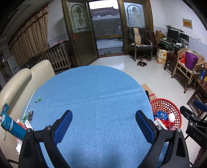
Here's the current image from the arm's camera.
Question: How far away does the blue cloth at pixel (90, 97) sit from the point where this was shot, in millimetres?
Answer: 394 mm.

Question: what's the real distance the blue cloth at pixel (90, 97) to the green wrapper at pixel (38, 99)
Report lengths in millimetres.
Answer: 398 mm.

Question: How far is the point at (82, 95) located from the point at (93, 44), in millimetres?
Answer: 2135 mm.

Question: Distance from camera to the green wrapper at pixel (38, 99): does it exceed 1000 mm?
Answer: No.

